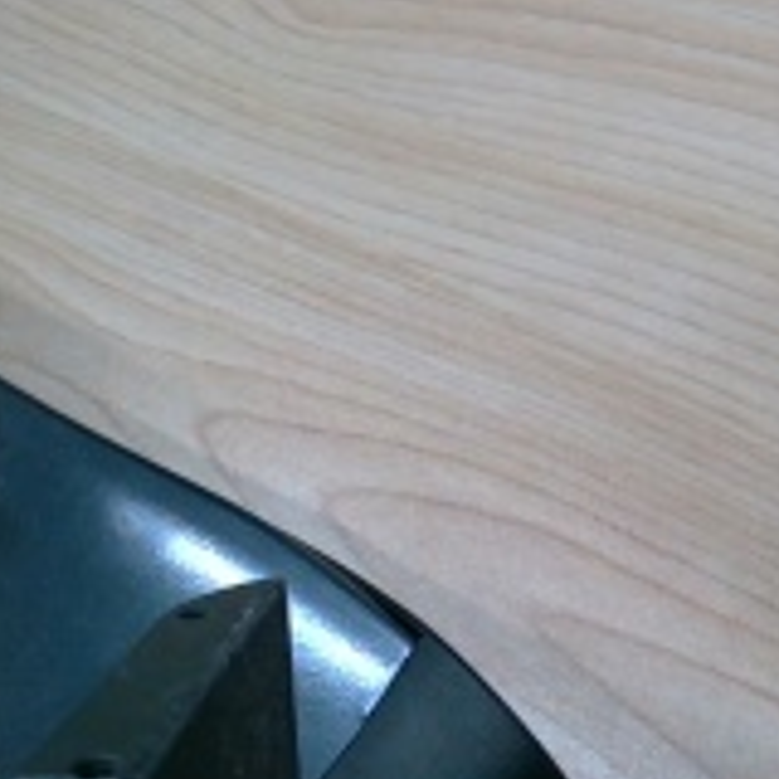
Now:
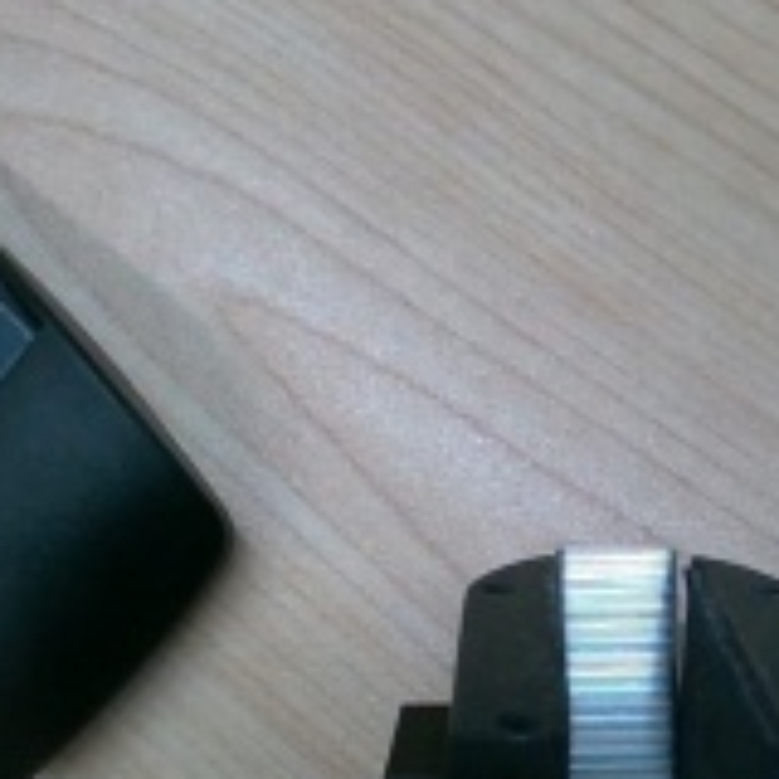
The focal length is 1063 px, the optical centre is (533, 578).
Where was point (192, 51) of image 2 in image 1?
[488, 429]
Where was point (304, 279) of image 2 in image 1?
[603, 593]
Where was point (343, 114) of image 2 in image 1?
[616, 462]
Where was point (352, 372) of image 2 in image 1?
[656, 664]
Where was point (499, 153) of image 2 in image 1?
[751, 478]
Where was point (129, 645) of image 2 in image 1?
out of view
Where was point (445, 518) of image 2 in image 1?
out of view
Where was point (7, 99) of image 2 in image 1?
[343, 479]
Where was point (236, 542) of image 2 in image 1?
out of view
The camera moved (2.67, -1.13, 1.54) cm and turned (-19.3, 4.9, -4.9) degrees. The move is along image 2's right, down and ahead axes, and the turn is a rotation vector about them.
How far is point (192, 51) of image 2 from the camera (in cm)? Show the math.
In image 1: (488, 429)
Lens distortion: small
With the camera's turn undone = (488, 429) rotated by (19.3, -4.9, 4.9) degrees = (416, 19)
Parallax in x = 416 - 192 = 224 px
Pixels from centre = 416 - 533 = -117 px
Depth = (focal length * move right - pixels from centre * move ahead) / parallax = (1063 * 2.67 - (-117) * 1.54) / 224 = (2838.21 - (-180.18)) / 224 = 3018.39 / 224 = 13.5 cm
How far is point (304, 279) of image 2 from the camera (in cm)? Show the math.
In image 1: (603, 593)
Lens distortion: small
With the camera's turn undone = (603, 593) rotated by (19.3, -4.9, 4.9) degrees = (527, 225)
Parallax in x = 527 - 304 = 223 px
Pixels from centre = 527 - 533 = -6 px
Depth = (focal length * move right - pixels from centre * move ahead) / parallax = (1063 * 2.67 - (-6) * 1.54) / 223 = (2838.21 - (-9.24)) / 223 = 2847.45 / 223 = 12.8 cm
